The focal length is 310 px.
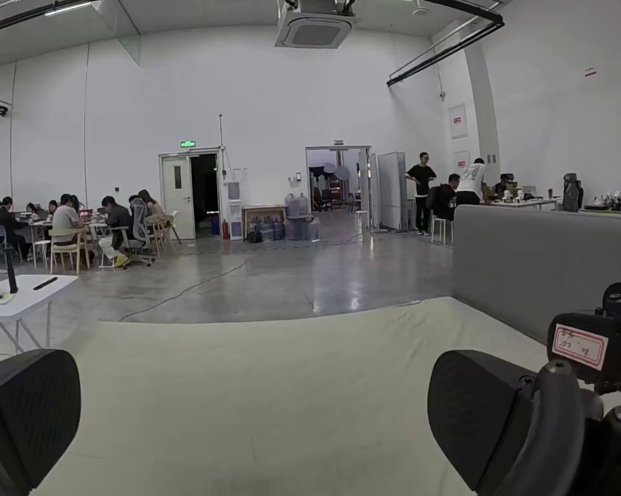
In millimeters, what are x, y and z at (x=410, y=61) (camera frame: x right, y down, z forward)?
(3046, -5065, 7442)

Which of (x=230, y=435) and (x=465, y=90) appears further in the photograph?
(x=465, y=90)

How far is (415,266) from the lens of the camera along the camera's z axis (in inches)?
173.05

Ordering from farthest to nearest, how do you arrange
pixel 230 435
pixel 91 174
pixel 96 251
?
1. pixel 91 174
2. pixel 96 251
3. pixel 230 435

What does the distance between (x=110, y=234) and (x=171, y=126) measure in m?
3.410

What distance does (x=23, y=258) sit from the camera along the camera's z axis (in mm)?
4224

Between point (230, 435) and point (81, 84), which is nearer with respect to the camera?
point (230, 435)

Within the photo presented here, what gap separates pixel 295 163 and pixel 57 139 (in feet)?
20.358

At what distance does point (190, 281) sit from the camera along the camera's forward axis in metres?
3.878

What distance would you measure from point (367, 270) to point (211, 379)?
138.50 inches

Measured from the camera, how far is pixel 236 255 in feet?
18.140

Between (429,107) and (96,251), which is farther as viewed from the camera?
(429,107)

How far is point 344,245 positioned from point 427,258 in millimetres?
1876

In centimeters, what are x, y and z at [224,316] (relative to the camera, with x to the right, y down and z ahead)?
(-80.1, 67.2, 285.4)

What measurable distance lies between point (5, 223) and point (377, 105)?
889.3 cm

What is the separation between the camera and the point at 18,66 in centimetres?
475.2

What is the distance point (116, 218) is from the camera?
4131 millimetres

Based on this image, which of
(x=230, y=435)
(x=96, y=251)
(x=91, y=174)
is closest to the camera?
(x=230, y=435)

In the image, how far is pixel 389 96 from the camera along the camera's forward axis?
296.22 inches

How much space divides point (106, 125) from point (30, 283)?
6732mm

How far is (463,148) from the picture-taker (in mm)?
7577

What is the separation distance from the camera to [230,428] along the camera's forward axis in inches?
30.64

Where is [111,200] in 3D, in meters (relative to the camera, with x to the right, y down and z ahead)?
(-3.153, -0.688, 4.196)
